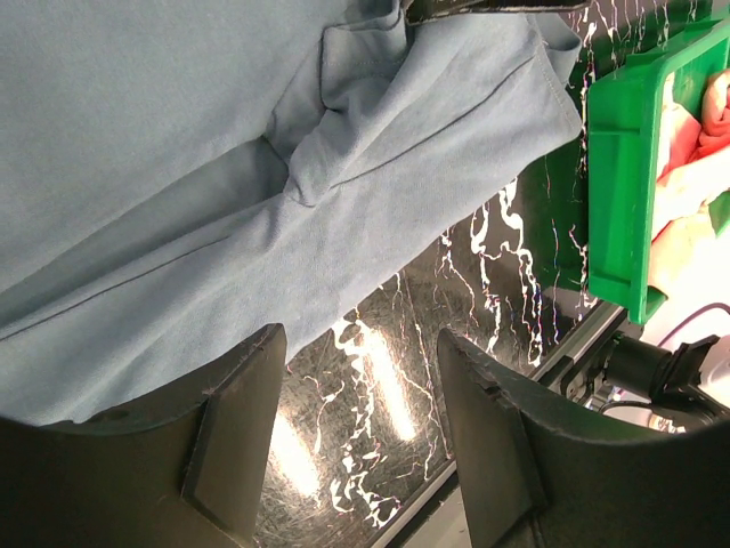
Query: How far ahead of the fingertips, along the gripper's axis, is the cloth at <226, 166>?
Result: 3.3 inches ahead.
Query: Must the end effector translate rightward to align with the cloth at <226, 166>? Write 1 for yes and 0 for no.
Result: 0
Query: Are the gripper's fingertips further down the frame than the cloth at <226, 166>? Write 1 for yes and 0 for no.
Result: 1.
